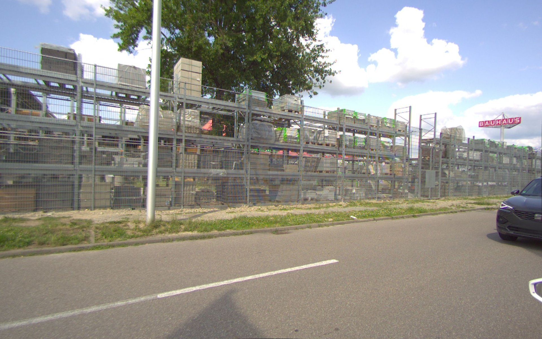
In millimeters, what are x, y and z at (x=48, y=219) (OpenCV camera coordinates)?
(-5186, 1066, 6435)

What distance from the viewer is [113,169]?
873 cm

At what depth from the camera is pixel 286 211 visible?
9.69 m

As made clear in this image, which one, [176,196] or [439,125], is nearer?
[176,196]

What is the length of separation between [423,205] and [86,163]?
1307cm

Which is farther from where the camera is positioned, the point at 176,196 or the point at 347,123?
the point at 347,123

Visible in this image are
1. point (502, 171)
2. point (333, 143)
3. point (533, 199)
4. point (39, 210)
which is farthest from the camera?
point (502, 171)

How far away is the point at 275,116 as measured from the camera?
12.9m

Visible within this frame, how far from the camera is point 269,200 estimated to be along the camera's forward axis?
1217 cm

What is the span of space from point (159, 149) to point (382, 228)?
742cm

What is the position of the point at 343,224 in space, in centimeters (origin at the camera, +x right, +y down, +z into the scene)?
(219, 156, 862)

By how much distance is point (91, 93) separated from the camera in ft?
30.5

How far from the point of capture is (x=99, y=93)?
30.9 ft

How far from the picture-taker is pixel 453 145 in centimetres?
1902

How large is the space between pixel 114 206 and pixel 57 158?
199cm

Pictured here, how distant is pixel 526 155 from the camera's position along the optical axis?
2907 centimetres

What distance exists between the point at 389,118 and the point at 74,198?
15.4 m

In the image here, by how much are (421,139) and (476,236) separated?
37.0 ft

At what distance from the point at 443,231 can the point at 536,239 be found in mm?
1946

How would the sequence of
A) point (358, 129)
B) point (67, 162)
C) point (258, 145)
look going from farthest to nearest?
1. point (358, 129)
2. point (258, 145)
3. point (67, 162)

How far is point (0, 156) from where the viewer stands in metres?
8.14

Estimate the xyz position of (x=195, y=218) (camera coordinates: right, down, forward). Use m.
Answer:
(-2.09, 1.22, 7.48)
